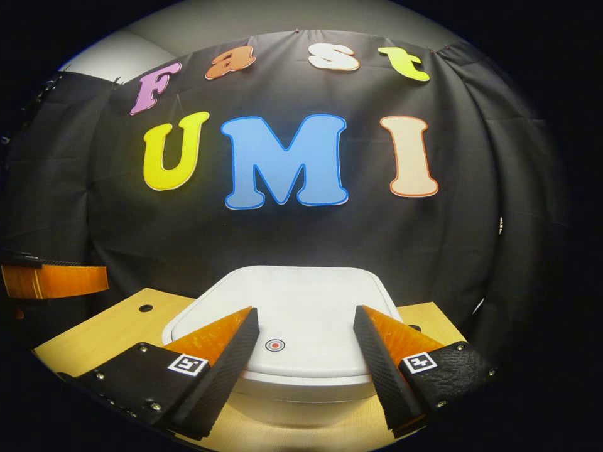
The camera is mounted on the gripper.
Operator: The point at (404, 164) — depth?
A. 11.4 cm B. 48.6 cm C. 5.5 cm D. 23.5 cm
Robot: B
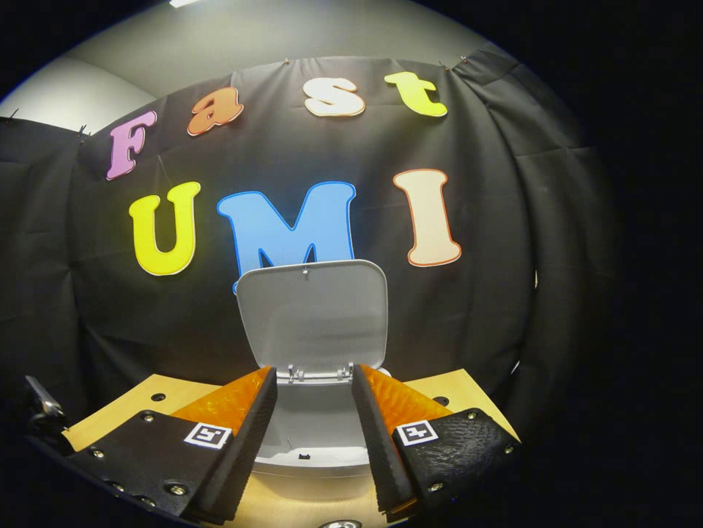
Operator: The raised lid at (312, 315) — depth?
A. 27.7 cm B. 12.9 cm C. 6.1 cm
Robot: A
